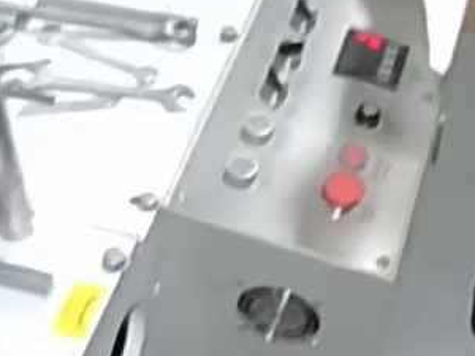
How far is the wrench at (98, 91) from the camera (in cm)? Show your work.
Opposite edges: (2, 89), (191, 98)
True span across the line of sight: about 19.5 cm
Apparent span = sqrt((191 - 2)^2 + (98 - 89)^2) = 189 px
Focal length: about 990 px
Distance = focal length * true span / apparent span = 990 * 19.5 / 189 = 102.1 cm
